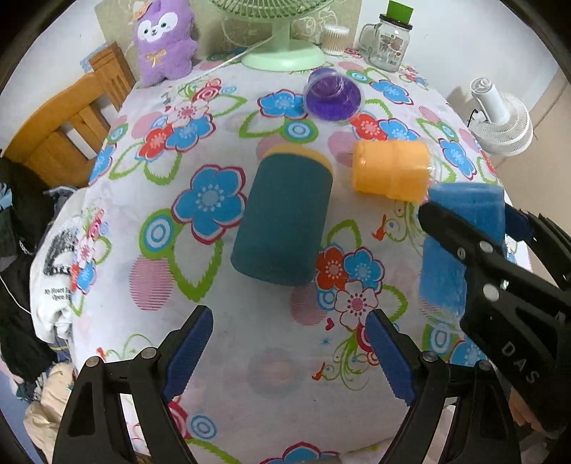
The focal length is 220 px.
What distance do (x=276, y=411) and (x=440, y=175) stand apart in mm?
342

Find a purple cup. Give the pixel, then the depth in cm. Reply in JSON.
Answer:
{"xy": [333, 96], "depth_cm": 27.0}

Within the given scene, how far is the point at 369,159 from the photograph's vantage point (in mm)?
177

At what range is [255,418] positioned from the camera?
0.498 feet

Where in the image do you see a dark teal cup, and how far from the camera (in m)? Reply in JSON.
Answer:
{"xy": [284, 221], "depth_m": 0.153}

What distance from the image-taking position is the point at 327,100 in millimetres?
268

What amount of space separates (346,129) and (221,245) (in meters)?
0.216

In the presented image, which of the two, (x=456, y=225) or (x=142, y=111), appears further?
(x=142, y=111)

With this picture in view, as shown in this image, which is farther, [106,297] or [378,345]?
[106,297]

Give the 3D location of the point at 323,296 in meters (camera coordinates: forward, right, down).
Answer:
(0.189, 0.032, 0.042)

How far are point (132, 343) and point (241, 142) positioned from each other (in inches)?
10.23

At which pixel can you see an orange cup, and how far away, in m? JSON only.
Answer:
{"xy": [391, 175], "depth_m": 0.176}

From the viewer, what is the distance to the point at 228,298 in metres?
0.187

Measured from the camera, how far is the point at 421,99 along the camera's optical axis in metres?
0.303

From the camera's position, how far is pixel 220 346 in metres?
0.173

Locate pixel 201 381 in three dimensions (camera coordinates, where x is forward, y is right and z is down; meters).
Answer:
(0.161, -0.078, 0.120)

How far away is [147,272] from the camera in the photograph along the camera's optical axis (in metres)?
0.191

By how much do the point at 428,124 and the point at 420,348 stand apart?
1.140 ft

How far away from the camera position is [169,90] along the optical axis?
269mm

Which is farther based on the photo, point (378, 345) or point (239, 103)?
point (239, 103)
